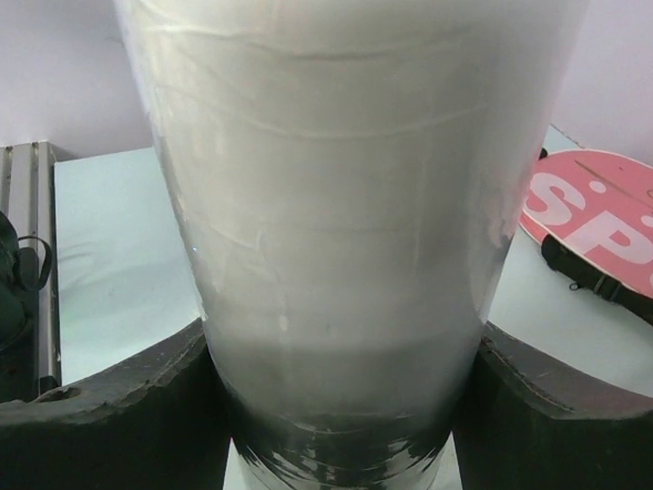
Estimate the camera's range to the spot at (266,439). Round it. approx. 10 cm
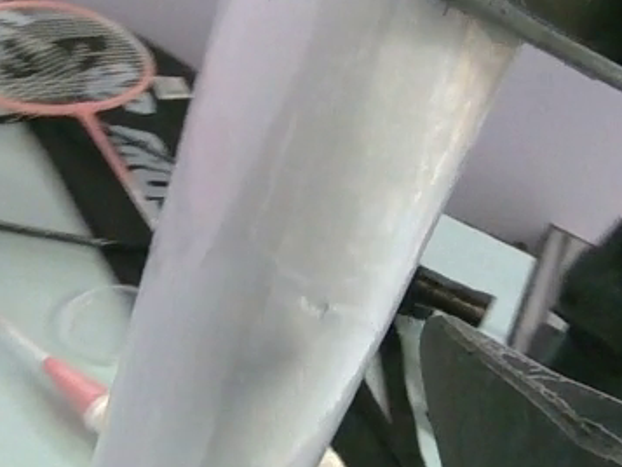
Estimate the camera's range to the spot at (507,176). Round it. approx. 84 cm
